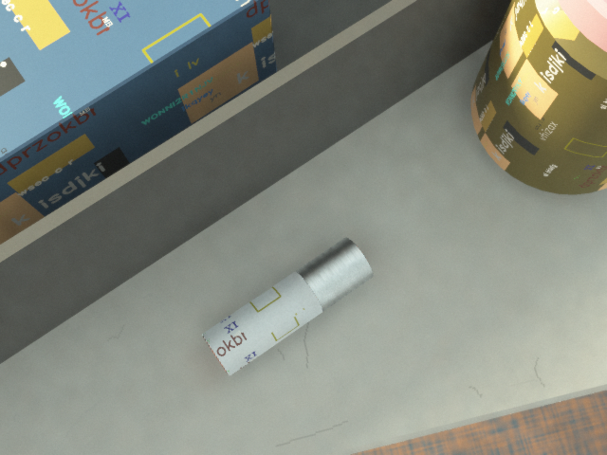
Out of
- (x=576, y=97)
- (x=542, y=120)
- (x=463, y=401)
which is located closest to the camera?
(x=576, y=97)

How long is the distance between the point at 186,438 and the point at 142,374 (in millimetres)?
29

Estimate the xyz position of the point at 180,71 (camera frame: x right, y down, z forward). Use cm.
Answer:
(-4.2, -5.3, 25.0)

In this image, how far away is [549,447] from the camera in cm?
106.5

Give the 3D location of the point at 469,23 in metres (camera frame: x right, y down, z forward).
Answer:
(0.064, -0.079, 0.285)

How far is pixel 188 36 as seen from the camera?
0.783 ft

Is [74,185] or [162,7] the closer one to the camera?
[162,7]

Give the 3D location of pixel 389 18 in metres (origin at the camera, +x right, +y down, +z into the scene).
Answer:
(0.028, -0.067, 0.237)

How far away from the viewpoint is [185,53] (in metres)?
0.242

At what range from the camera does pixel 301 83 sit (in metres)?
0.236

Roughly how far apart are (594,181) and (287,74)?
129 mm

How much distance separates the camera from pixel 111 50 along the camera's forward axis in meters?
0.238

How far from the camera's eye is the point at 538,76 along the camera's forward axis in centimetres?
23.7

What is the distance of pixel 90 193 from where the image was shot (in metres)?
0.217

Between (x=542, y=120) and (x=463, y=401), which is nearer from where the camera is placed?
(x=542, y=120)

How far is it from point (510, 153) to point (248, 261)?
0.357ft

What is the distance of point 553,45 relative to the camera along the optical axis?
0.221 meters

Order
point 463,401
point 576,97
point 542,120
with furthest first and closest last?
1. point 463,401
2. point 542,120
3. point 576,97

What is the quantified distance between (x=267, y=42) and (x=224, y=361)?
0.116 metres

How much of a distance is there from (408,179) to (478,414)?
95 mm

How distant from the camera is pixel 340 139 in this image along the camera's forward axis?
0.304 metres

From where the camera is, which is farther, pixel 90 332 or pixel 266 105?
pixel 90 332

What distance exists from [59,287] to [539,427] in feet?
3.168
